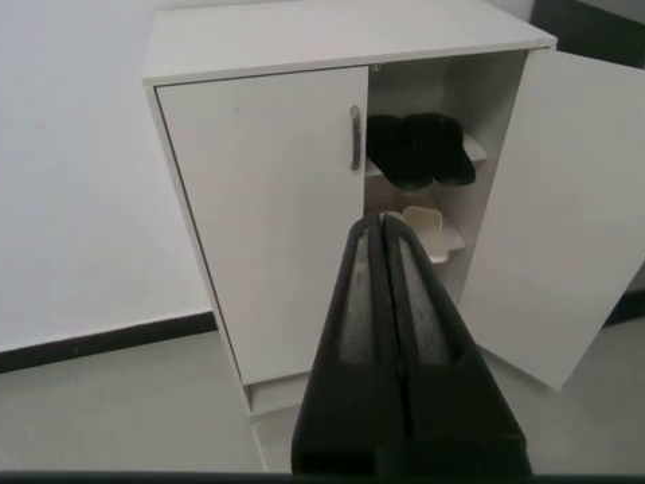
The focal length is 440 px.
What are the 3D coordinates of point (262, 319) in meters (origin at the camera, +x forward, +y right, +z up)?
(0.733, -0.098, -0.127)

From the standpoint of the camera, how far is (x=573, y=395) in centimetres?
98.4

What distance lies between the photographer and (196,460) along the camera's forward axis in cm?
89.6

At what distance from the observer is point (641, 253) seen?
1.932 feet

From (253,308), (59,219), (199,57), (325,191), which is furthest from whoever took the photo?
(59,219)

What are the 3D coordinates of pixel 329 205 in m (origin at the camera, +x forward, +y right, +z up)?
(0.614, 0.010, 0.051)

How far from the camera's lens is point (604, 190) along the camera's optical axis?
0.580 meters

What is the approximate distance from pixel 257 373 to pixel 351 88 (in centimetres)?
55.0

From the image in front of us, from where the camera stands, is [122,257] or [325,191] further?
[122,257]

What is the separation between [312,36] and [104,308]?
0.772 meters

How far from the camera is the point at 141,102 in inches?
28.78

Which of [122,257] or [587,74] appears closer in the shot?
[587,74]

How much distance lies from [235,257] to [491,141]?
43.6cm

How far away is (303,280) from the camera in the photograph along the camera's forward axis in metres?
0.698

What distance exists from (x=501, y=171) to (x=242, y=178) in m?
0.391

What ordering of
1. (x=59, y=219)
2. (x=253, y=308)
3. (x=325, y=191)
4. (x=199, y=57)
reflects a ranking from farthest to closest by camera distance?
1. (x=59, y=219)
2. (x=253, y=308)
3. (x=325, y=191)
4. (x=199, y=57)

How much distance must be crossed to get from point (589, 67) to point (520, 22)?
0.401 ft

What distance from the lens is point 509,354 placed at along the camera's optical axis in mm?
856

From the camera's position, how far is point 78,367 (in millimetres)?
1057

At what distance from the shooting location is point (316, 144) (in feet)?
1.791

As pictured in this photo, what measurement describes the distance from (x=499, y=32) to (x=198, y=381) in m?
0.909

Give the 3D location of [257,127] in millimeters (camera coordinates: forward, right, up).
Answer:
(511, -74, 131)

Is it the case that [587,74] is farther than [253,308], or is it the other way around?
[253,308]
